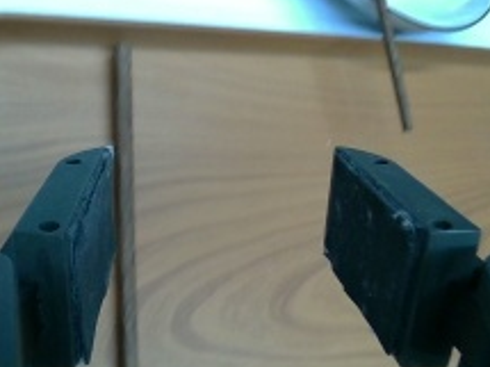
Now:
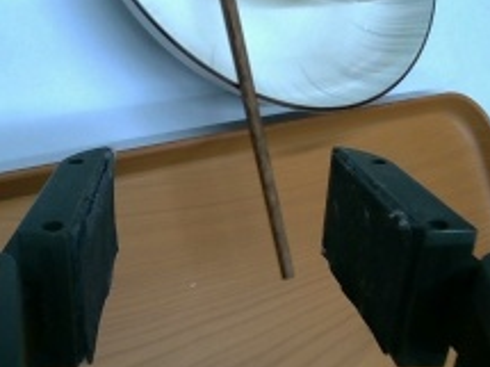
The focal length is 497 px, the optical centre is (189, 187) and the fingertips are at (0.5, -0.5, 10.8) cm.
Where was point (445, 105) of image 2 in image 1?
out of view
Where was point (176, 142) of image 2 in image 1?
[319, 35]
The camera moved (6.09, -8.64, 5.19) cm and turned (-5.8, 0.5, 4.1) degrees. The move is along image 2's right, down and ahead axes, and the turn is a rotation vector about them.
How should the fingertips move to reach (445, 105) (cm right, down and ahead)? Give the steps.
Match in image 1: out of view, so can't triangulate
Estimated depth: about 26.5 cm
Right of the camera: about 13.8 cm
Down from the camera: about -4.4 cm
From the fingertips = (right, down, depth) - fingertips = (13.8, -4.4, 26.5) - (0.5, -0.5, 10.8) = (13.3, -3.9, 15.7) cm
If I closed now, would that point be between the fingertips? no
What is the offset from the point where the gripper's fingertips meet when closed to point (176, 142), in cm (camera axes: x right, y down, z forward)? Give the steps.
Match in image 1: (319, 35)
Lens distortion: small
With the camera's turn undone = (319, 35) rotated by (5.8, -0.5, -4.1) degrees = (306, -31)
Shift in y = -31 - 142 = -173 px
Pixels from centre = -31 - 187 = -218 px
Depth = (focal length * move down - pixels from centre * move ahead) / shift = (497 * (-8.64) - (-218) * 5.19) / (-173) = (-4294.08 - (-1131.42)) / (-173) = -3162.66 / (-173) = 18.3 cm
Right of the camera = (x - centre x) * depth / focal length = (176 - 189) * 18.3 / 497 = -0.5 cm
Down from the camera = (y - centre y) * depth / focal length = (142 - 187) * 18.3 / 497 = -1.7 cm
From the fingertips = (right, down, depth) - fingertips = (-0.5, -1.7, 18.3) - (0.5, -0.5, 10.8) = (-1.0, -1.2, 7.5) cm
If I closed now, would that point be between the fingertips? no
